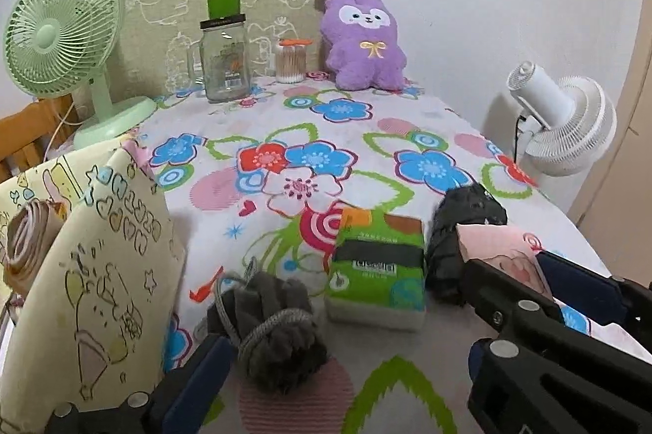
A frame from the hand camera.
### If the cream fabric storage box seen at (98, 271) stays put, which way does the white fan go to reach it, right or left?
Left

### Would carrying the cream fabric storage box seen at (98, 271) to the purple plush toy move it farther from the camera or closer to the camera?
Farther

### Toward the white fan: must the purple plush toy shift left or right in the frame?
Right

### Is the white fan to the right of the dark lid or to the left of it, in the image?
Right

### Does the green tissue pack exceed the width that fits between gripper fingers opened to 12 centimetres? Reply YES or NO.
NO

